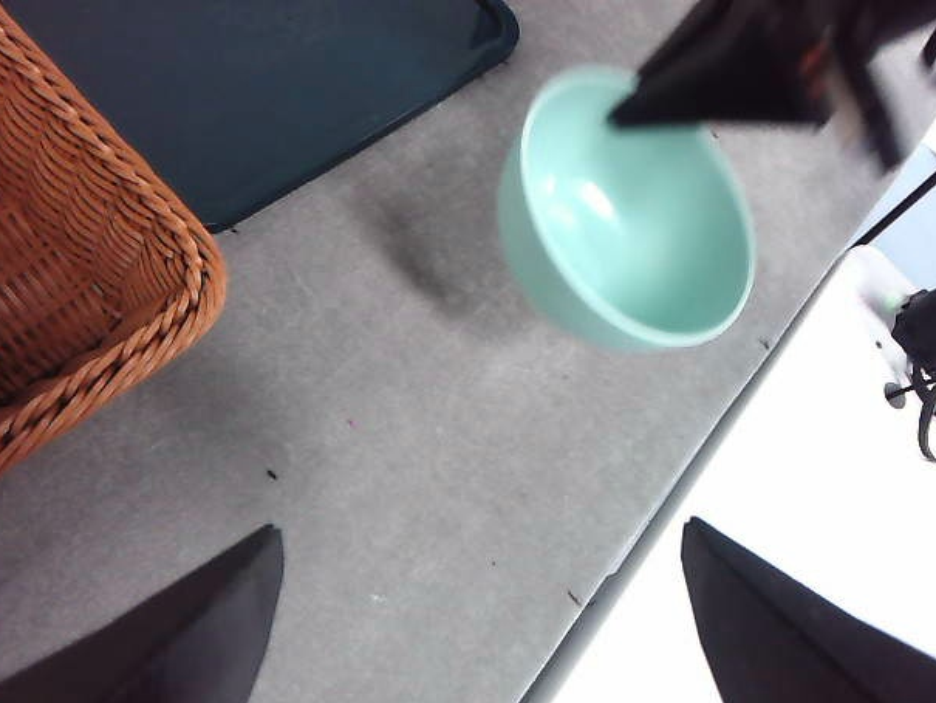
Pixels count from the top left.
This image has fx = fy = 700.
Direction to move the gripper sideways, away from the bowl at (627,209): left.
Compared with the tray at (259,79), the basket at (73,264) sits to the left in the photo.
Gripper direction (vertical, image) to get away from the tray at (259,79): down.
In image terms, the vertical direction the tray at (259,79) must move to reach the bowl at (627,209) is down.
